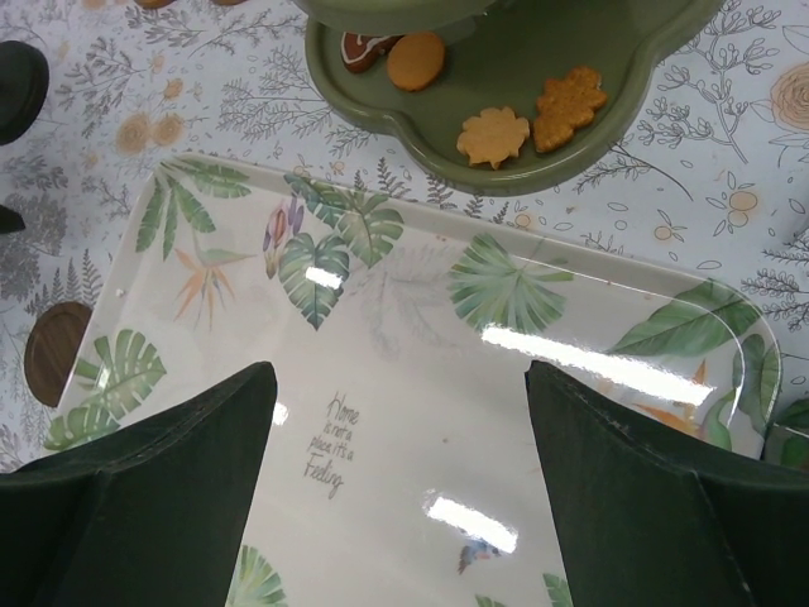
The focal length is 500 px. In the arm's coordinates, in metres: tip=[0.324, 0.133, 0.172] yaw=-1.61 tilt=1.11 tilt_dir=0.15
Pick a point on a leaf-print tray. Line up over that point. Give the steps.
Leaf-print tray: pixel (400, 316)
Where the gripper would land: (494, 393)
Error right in the picture ≈ -0.059 m
Error up in the picture ≈ 0.049 m
Picture right, in the arm's axes = (cos(yaw), sin(yaw)) = (cos(-1.61), sin(-1.61)) = (-0.039, -0.999)
Picture up, in the arm's axes = (-sin(yaw), cos(yaw)) = (0.999, -0.039)
Move = error right · picture right + error up · picture up = -0.059 · (-0.039, -0.999) + 0.049 · (0.999, -0.039) = (0.051, 0.057) m
Goal = tip + move = (0.324, 0.133) + (0.051, 0.057) = (0.375, 0.190) m
Distance to move = √(0.051² + 0.057²) = 0.076 m
Lined up before the move (within 0.02 m)? 0.076 ≥ 0.02, so no
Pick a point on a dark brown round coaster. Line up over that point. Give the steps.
Dark brown round coaster: pixel (57, 334)
Where the gripper would land: (494, 393)
Error right in the picture ≈ -0.375 m
Error up in the picture ≈ 0.053 m
Picture right, in the arm's axes = (cos(yaw), sin(yaw)) = (cos(-1.61), sin(-1.61)) = (-0.039, -0.999)
Picture up, in the arm's axes = (-sin(yaw), cos(yaw)) = (0.999, -0.039)
Move = error right · picture right + error up · picture up = -0.375 · (-0.039, -0.999) + 0.053 · (0.999, -0.039) = (0.068, 0.373) m
Goal = tip + move = (0.324, 0.133) + (0.068, 0.373) = (0.392, 0.506) m
Distance to move = √(0.068² + 0.373²) = 0.379 m
Lined up before the move (within 0.02 m)? 0.379 ≥ 0.02, so no
